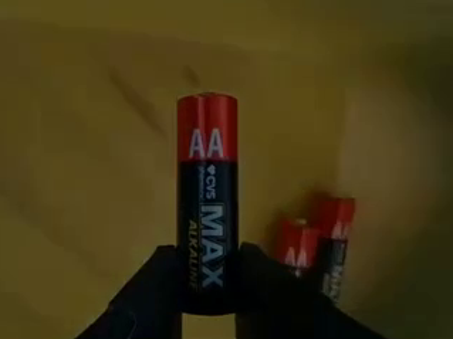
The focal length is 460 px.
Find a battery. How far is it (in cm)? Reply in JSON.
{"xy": [206, 111], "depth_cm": 9.8}
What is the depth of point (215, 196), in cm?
9.6
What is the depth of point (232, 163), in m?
0.099
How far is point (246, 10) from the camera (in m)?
0.164
